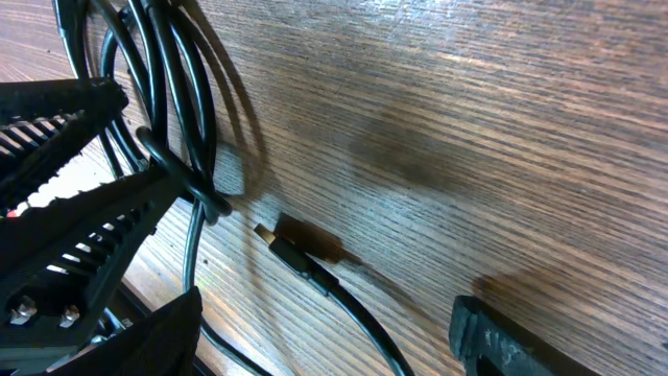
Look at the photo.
how far between pixel (102, 181) and the metal-tipped plug at (297, 251)
215 mm.
Pixel (388, 290) to pixel (212, 347), how far?
214 mm.
Give me the depth of the metal-tipped plug at (297, 251).
132 mm.
Tell me the distance from the viewpoint to pixel (624, 285).
71 mm.
Check whether pixel (446, 156) lies at a greater depth than pixel (569, 78). (yes/no)
Yes.
Let me know the depth of pixel (388, 290).
117 mm.
Please determine how far apart pixel (569, 78) and pixel (568, 156) are.
15 mm.
What is the range offset of pixel (212, 347) behind pixel (568, 156)?
203 mm.
